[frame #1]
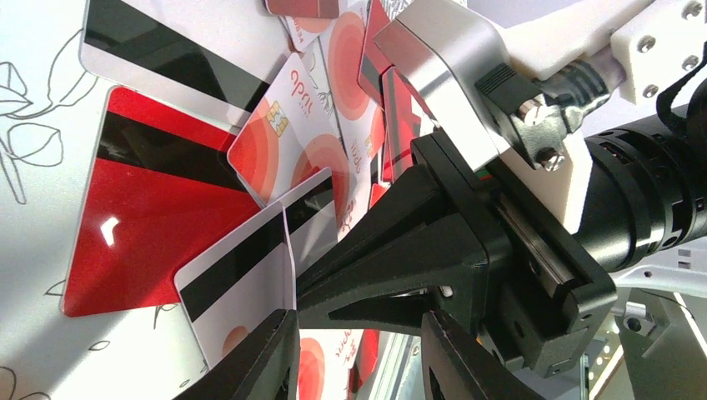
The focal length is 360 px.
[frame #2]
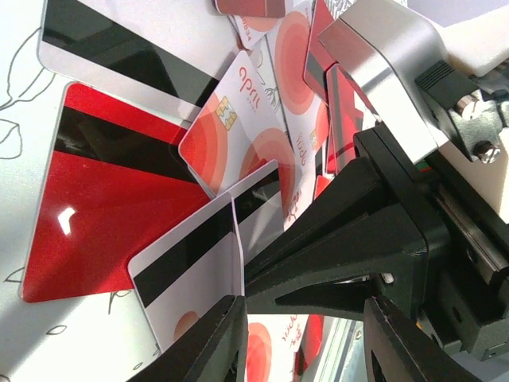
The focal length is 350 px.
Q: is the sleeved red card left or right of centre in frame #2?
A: Left
